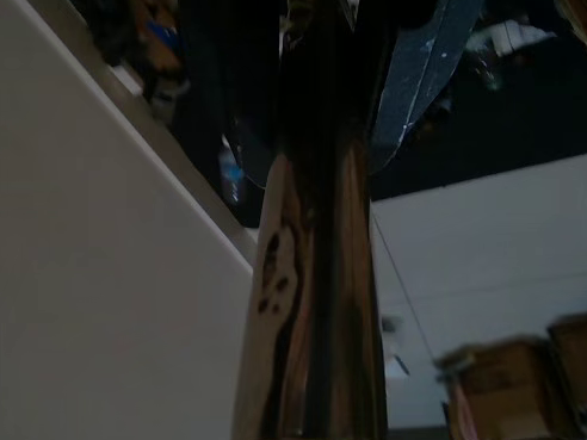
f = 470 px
Between pixel (x=221, y=162) and pixel (x=116, y=116), the one closer to the camera is pixel (x=116, y=116).
The depth of pixel (x=572, y=137) is 0.885 metres.
In camera coordinates, pixel (x=181, y=200) has a depth of 0.911 metres.
Pixel (x=443, y=116) is at a depth of 0.814 metres.
The camera sees pixel (x=494, y=81) at a depth of 0.776 metres.
